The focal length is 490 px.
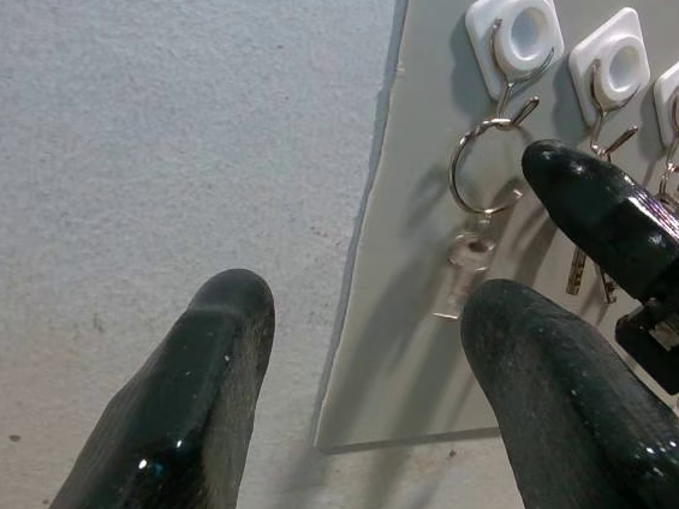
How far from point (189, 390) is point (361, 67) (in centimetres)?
15.1

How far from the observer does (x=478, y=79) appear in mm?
199

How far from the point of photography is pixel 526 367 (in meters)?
0.077

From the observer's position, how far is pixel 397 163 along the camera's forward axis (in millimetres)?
200

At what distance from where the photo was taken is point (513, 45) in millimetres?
197

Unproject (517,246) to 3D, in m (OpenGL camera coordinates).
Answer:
(0.087, 0.004, -0.238)

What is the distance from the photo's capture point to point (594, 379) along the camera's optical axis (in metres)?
0.065

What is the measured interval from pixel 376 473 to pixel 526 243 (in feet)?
0.474

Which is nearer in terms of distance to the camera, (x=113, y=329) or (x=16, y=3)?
(x=16, y=3)

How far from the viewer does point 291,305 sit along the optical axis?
20.4cm

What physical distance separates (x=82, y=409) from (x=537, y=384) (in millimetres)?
175

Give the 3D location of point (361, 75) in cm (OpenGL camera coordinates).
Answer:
(0.8, 6.8, -18.2)

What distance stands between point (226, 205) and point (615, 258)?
0.150m

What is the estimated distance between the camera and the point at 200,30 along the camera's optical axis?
0.157 meters

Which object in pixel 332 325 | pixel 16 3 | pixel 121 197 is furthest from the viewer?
pixel 332 325

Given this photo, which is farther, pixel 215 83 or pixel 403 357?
pixel 403 357

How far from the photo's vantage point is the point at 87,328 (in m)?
0.175

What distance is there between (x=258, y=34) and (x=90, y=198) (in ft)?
0.261

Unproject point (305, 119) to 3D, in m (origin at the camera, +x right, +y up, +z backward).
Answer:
(-0.012, 0.050, -0.181)

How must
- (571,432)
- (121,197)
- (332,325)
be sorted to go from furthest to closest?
(332,325), (121,197), (571,432)

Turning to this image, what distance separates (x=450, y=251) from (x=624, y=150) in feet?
0.343

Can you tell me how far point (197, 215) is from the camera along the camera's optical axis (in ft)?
0.581

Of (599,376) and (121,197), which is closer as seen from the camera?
(599,376)
